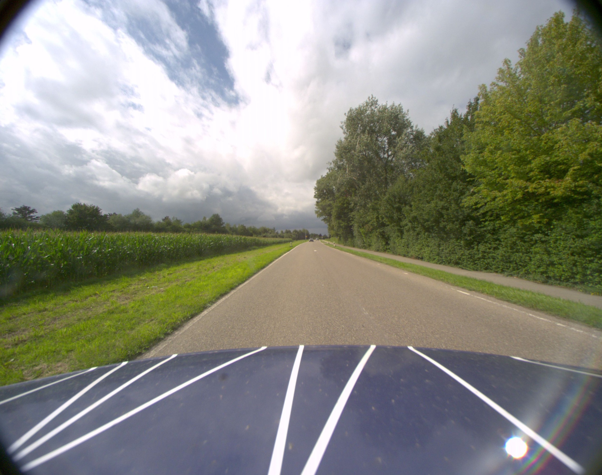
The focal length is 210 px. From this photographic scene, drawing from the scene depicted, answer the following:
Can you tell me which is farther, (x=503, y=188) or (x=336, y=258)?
(x=336, y=258)

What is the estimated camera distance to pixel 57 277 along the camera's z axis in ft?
24.9

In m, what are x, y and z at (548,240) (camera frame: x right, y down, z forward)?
(9.88, 0.03, 8.47)

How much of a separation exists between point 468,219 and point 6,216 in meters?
85.9

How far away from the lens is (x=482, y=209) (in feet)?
37.0

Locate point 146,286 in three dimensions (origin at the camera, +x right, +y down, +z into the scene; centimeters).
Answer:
(-579, 173, 788)

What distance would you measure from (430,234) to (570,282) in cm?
803

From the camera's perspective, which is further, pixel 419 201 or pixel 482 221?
pixel 419 201

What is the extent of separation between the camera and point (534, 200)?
9.39m

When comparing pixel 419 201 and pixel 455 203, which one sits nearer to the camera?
pixel 455 203

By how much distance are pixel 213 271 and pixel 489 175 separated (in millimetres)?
14058

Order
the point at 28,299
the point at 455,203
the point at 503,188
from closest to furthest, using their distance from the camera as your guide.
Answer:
the point at 28,299, the point at 503,188, the point at 455,203

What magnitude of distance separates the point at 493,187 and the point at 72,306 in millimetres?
16299

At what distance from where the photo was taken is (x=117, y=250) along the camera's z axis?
992 cm

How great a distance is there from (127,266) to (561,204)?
19.0m

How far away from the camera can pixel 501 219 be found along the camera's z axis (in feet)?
37.2

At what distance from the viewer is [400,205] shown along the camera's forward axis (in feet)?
67.4

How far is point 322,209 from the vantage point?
51592 millimetres

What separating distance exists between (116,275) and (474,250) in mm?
18685

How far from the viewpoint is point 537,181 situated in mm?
8698

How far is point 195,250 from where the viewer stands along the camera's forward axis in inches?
673

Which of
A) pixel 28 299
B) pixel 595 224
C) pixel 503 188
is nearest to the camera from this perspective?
pixel 28 299

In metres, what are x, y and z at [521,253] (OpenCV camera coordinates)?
(10.10, 0.61, 9.76)
